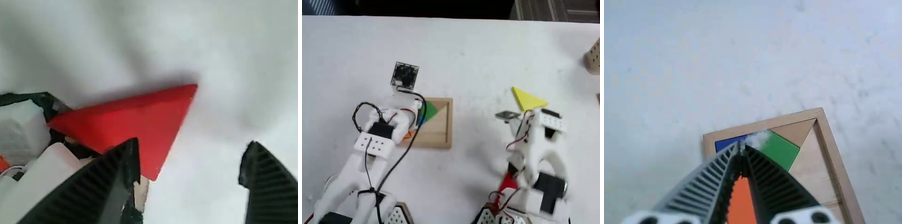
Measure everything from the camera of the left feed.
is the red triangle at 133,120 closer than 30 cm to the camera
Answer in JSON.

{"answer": true}

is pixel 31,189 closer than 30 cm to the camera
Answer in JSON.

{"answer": true}

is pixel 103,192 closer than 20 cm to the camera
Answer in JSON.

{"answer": true}

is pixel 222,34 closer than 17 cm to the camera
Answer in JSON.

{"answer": true}

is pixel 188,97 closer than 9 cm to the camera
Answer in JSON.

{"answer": false}

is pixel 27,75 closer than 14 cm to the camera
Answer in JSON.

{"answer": false}

